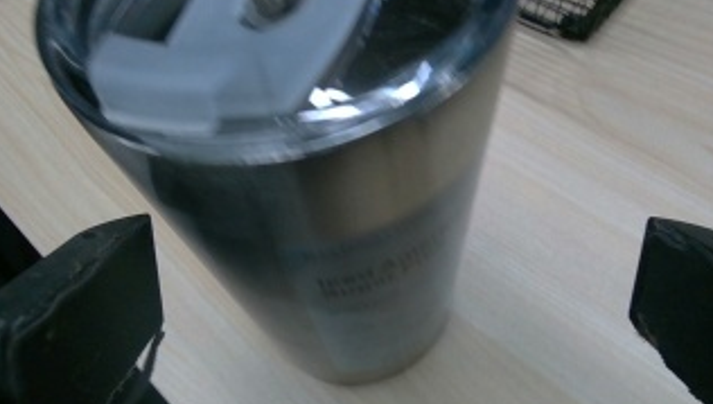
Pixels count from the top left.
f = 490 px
- depth of point (705, 283): 72 mm
- depth of point (522, 208): 242 mm
- depth of point (630, 341): 206 mm
- depth of point (630, 174): 246 mm
- depth of point (222, 357): 216 mm
- depth of point (657, 37): 293 mm
